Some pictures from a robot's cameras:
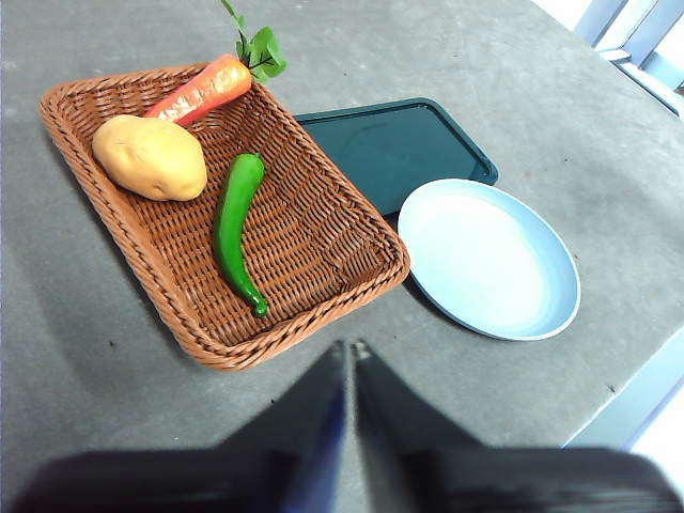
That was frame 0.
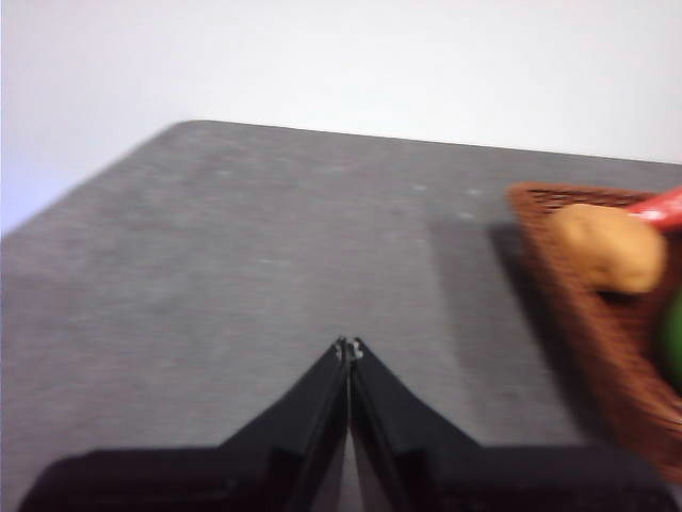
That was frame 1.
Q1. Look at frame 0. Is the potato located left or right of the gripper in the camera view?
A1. Left

